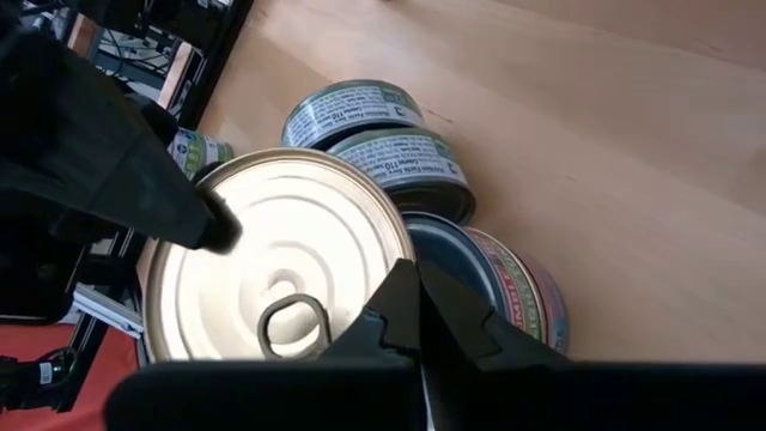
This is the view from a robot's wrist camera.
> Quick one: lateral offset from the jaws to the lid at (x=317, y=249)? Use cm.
left: 3.0 cm
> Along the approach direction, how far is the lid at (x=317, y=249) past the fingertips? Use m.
about 0.018 m
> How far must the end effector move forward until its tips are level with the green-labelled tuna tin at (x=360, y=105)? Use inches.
about 4.1 in
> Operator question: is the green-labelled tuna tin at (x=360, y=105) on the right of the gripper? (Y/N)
N
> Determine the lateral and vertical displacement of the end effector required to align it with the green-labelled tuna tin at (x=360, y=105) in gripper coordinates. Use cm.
left: 2.0 cm, up: 3.9 cm
